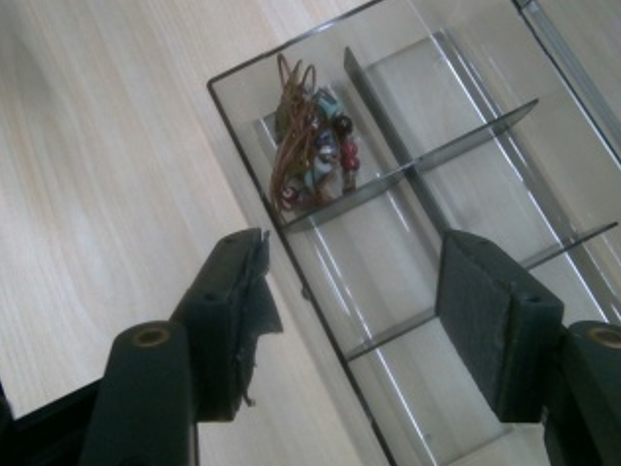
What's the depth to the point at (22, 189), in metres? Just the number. 0.214
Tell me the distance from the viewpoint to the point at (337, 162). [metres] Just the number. 0.185
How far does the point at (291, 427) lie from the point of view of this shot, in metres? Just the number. 0.187
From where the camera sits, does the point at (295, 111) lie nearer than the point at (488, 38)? Yes
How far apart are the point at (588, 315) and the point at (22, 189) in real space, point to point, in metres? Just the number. 0.273
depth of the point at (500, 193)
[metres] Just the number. 0.193
